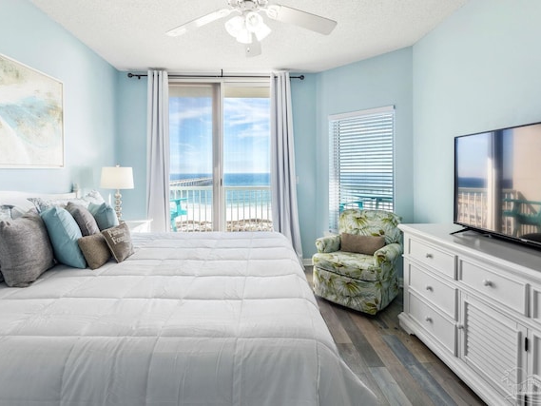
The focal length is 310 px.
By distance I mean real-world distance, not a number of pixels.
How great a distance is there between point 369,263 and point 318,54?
97.3 inches

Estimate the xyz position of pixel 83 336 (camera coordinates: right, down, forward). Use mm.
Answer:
(-683, 485, 1094)

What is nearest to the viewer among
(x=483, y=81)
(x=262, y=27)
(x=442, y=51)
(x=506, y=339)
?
(x=506, y=339)

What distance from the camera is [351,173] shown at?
4.07 meters

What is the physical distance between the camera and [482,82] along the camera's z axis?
2.50 metres

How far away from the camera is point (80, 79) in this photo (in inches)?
126

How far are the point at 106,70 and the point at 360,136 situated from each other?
3.33m

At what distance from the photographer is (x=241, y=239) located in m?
2.65

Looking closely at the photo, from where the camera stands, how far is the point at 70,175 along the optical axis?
307 cm

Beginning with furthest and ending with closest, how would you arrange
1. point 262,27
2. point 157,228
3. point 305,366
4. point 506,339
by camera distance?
point 157,228, point 262,27, point 506,339, point 305,366

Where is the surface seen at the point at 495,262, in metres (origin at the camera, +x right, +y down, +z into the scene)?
(1.15, 0.31, 1.60)

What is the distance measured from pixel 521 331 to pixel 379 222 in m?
1.97

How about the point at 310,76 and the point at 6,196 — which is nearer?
the point at 6,196

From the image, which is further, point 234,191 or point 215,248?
point 234,191

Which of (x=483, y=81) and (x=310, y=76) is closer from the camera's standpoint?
(x=483, y=81)

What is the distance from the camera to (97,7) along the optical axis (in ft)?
8.44

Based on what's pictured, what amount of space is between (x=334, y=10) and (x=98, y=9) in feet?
6.74

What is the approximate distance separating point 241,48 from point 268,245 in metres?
2.35

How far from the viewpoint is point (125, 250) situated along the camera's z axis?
207 centimetres

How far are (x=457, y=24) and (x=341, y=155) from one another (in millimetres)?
1804

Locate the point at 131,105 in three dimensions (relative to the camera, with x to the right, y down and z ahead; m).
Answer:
(-1.92, -1.35, 4.17)

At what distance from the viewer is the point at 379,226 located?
3398 mm

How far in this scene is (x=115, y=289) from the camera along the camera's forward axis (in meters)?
1.52
